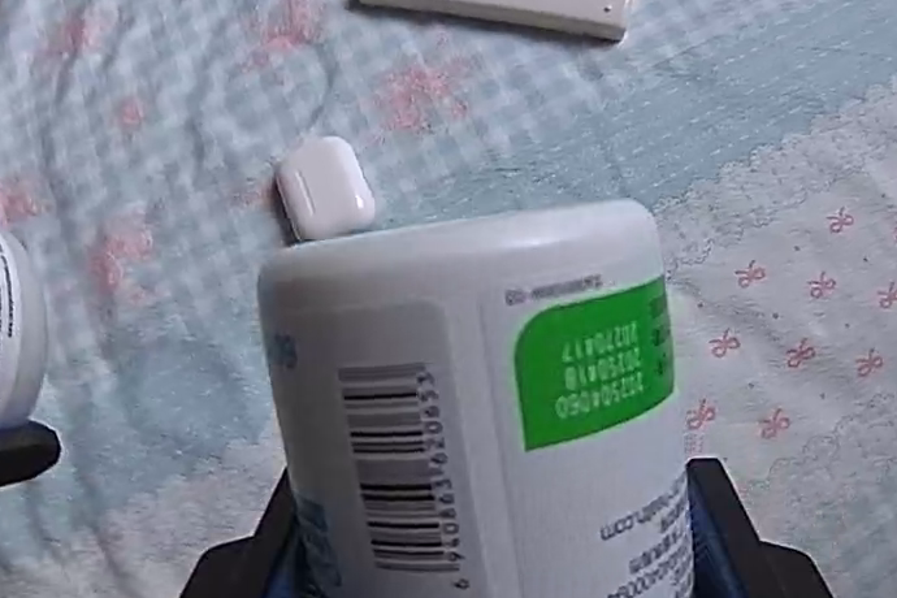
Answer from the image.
what depth is the green label at (x=589, y=363) at Roughly 7.8 cm.
what depth is the white bottle at Roughly 7.6 cm.
Would you mind estimating how wide the green label at (x=589, y=363) is? Roughly 1.3 cm.
